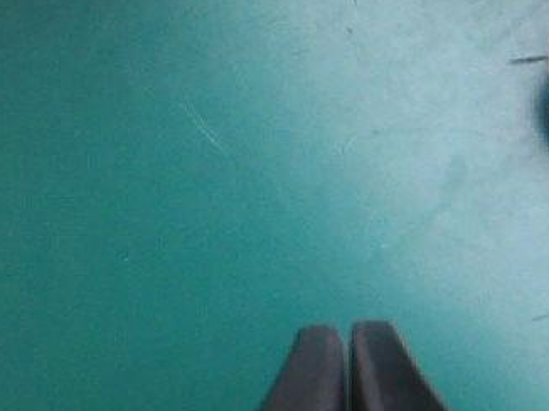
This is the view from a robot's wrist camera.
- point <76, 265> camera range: 0.22 m
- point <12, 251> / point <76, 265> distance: 0.02 m
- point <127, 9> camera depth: 0.23 m
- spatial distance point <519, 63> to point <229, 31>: 0.08 m
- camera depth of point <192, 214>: 0.22 m
